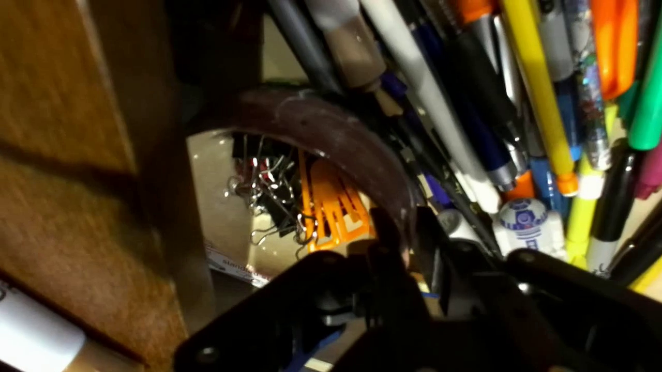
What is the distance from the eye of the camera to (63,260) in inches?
3.77

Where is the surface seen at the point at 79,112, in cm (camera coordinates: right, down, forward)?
(-4.1, -1.2, 6.1)

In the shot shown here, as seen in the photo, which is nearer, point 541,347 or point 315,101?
point 541,347

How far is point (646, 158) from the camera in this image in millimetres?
150

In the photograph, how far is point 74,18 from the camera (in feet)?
0.164

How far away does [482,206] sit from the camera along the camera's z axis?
178 mm

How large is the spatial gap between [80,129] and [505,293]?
0.324 ft

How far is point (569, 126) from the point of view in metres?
0.149

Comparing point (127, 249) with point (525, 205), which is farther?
point (525, 205)

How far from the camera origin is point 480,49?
13.5 cm

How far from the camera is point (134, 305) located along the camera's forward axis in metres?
0.102

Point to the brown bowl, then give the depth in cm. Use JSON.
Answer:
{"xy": [331, 126], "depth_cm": 13.7}

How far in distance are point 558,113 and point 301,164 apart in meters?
0.102

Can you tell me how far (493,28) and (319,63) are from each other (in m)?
0.063

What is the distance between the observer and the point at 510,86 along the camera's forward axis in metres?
0.142

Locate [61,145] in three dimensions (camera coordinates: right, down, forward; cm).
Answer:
(-4.8, -0.8, 6.7)

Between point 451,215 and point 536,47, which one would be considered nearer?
point 536,47

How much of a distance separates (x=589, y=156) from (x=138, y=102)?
0.165 meters
